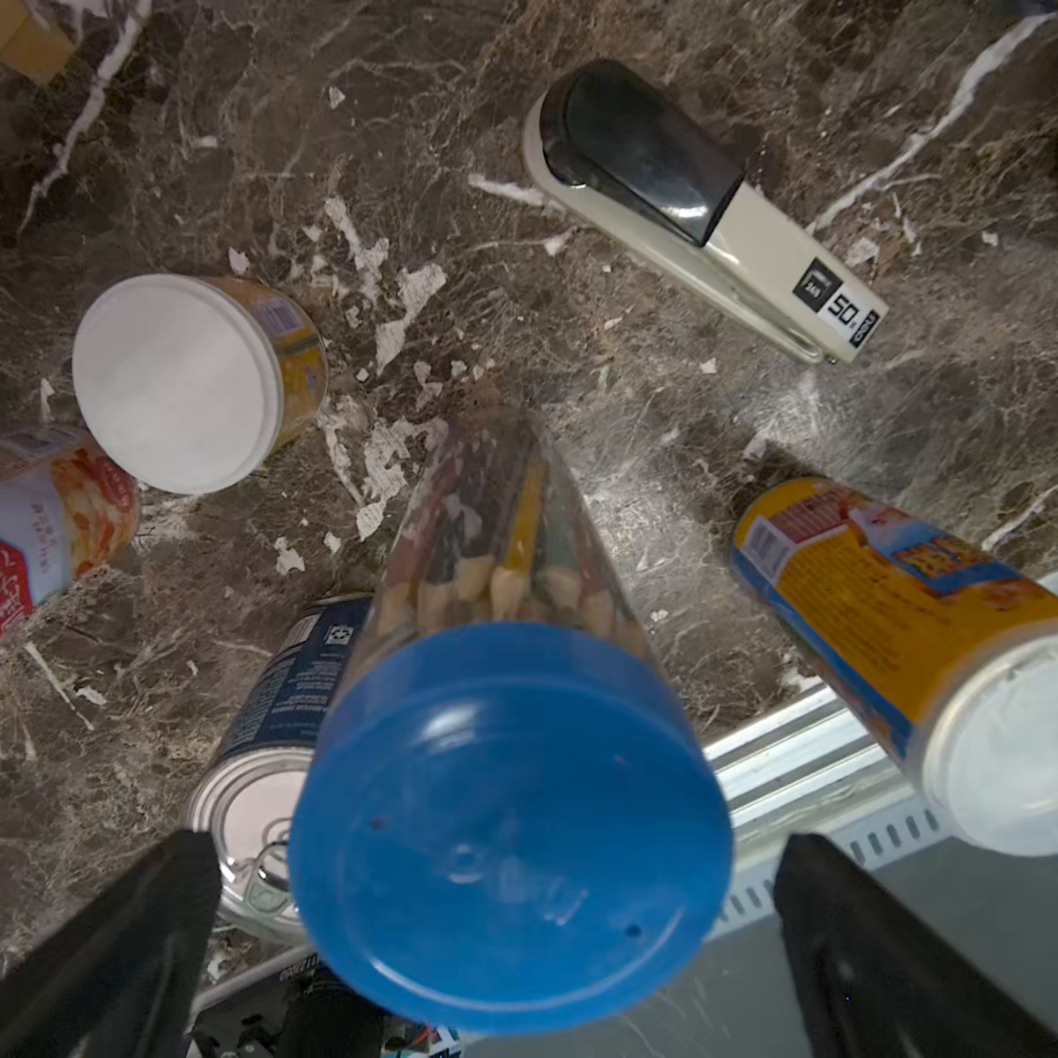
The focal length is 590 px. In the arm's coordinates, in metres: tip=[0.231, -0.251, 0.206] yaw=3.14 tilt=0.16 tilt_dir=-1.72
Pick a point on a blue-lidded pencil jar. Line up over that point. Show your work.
Blue-lidded pencil jar: pixel (511, 831)
Where the gripper would land: (496, 863)
Gap right in the picture ≈ 0.002 m
Gap up in the picture ≈ 0.016 m
Picture right, in the arm's axes = (cos(yaw), sin(yaw)) = (cos(3.14), sin(3.14)) = (-1.000, 0.002)
Picture up, in the arm's axes = (-sin(yaw), cos(yaw)) = (-0.002, -1.000)
Move = gap right × picture right + gap up × picture up = 0.002 × (-1.000, 0.002) + 0.016 × (-0.002, -1.000) = (-0.002, -0.016) m
Target = tip + move = (0.231, -0.251) + (-0.002, -0.016) = (0.229, -0.267) m
Length of the move = √((-0.002)² + (-0.016)²) = 0.016 m
Lined up before moving (within 0.02 m)? 0.016 < 0.02, so yes
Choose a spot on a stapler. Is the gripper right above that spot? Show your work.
Stapler: pixel (623, 160)
Where the gripper would land: (496, 863)
Gap right in the picture ≈ 0.045 m
Gap up in the picture ≈ 0.124 m
Picture right, in the arm's axes = (cos(yaw), sin(yaw)) = (cos(3.14), sin(3.14)) = (-1.000, 0.002)
Picture up, in the arm's axes = (-sin(yaw), cos(yaw)) = (-0.002, -1.000)
Move = gap right × picture right + gap up × picture up = 0.045 × (-1.000, 0.002) + 0.124 × (-0.002, -1.000) = (-0.045, -0.124) m
Target = tip + move = (0.231, -0.251) + (-0.045, -0.124) = (0.186, -0.375) m
Length of the move = √((-0.045)² + (-0.124)²) = 0.132 m
Lined up (within 0.02 m)? 0.132 ≥ 0.02, so no
